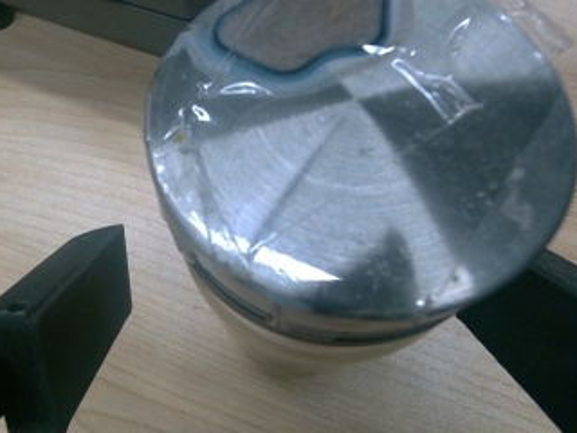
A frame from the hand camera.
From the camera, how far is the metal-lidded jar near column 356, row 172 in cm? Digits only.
4.7
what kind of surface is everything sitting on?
it's a light, wood-grain surface.
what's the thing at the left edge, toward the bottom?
a black gripper finger
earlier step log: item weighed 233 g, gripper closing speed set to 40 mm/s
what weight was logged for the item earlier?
it was logged at 233 g.
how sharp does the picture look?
a bit soft and grainy
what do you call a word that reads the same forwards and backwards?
a palindrome
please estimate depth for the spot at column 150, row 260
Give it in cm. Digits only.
14.9
